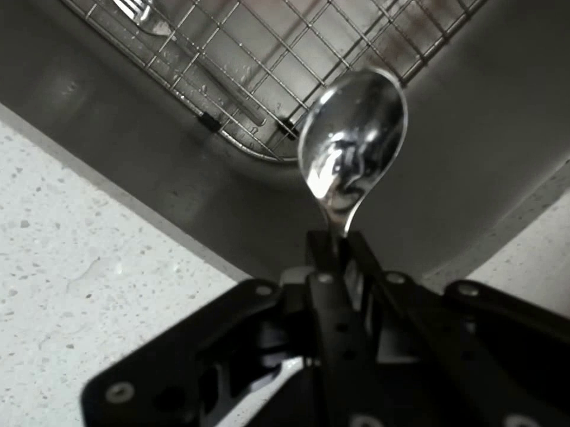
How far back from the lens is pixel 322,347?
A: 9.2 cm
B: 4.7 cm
A
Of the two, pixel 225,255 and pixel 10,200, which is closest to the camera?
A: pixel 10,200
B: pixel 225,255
A
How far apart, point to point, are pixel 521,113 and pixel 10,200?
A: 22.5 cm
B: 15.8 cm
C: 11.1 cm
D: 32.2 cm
D
